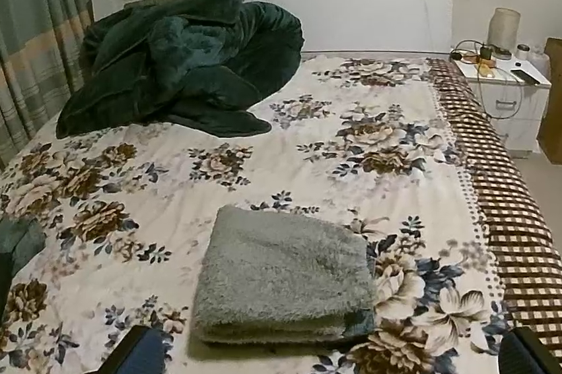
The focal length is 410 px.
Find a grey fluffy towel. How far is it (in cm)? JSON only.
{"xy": [279, 278], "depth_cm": 67.4}
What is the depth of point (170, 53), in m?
1.261
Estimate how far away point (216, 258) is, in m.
0.691
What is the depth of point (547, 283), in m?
0.783
